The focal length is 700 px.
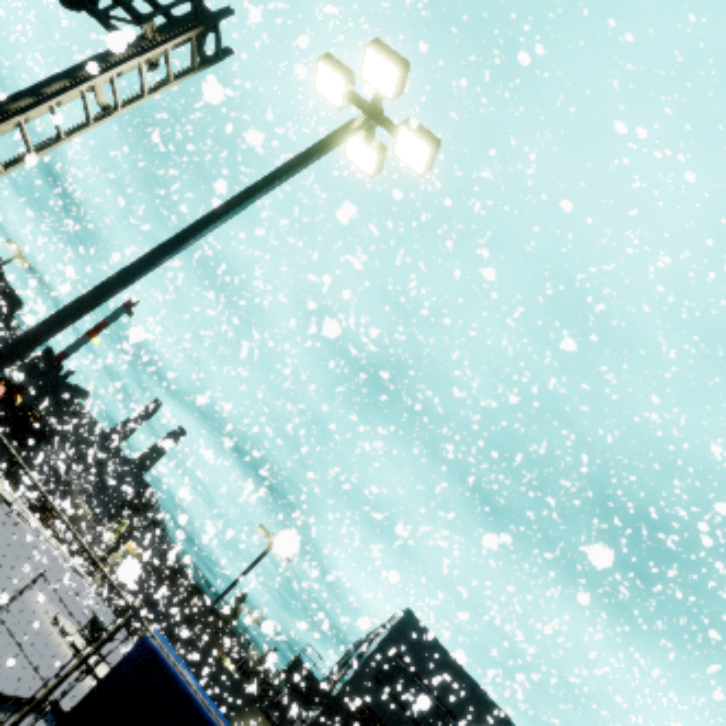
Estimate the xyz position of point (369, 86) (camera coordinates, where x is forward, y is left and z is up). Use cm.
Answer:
(907, -7, 383)

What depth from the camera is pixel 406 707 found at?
46240mm

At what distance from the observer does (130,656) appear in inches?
254

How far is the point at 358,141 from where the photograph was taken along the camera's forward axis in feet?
36.3

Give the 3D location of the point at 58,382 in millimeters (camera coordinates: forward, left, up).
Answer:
(17615, 7704, -309)

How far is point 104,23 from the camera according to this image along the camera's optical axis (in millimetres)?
10462

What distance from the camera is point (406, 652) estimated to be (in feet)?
155

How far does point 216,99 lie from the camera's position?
4134 millimetres

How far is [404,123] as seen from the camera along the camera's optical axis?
10042 mm

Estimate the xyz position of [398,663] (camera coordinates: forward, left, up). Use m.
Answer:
(47.17, -1.94, -17.78)

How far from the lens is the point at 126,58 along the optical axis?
9.25m

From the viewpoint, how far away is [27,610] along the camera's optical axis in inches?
1169
